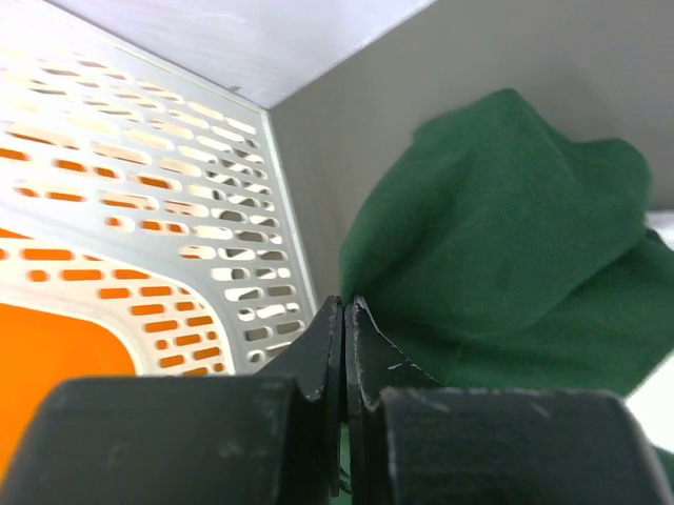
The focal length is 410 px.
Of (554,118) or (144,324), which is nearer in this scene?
(554,118)

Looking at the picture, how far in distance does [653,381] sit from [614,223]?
7.8 centimetres

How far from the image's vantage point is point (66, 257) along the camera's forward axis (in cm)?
23.7

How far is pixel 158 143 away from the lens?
0.220 m

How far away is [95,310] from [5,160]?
0.113 metres

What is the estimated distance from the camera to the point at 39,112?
173mm

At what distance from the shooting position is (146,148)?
0.212 meters

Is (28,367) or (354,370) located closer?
(354,370)

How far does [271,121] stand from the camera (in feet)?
1.047

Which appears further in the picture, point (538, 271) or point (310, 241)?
point (310, 241)

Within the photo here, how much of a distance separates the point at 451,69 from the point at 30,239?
0.855 feet

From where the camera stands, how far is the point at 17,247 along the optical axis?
0.714 feet

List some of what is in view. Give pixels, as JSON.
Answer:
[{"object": "green t-shirt", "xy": [506, 242]}]

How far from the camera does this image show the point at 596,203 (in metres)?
0.186

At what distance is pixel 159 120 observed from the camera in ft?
0.741

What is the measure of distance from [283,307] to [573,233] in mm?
170

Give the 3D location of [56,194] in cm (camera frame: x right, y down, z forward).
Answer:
(-11.8, -2.4, 16.8)

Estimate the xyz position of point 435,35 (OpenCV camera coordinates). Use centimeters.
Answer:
(5.8, -13.6, 25.4)
